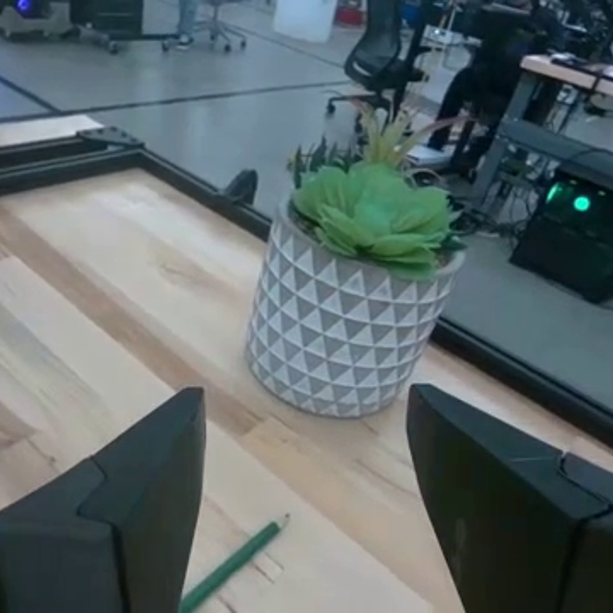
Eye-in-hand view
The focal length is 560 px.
Give me the side offset to the green succulent at pixel column 377, row 220, measured from the fingertips. Measure in mm. Roughly is fine.
right by 62

Tell me the gap between the fingertips and the green pencil. Measure in mm. Roughly is fine. Digits only.
225

Estimate the left/right move needed to align the gripper with the plant pot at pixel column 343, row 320. Measure in mm. Roughly is fine.
right by 44

Would the green succulent at pixel column 377, row 220 remain out ahead of the end effector after it moves 100 mm forward? (Y/N)
Y.

Forward distance along the gripper's pointing direction, fingertips to the plant pot? Measure in mm. Roughly is fine. Digits only.
229

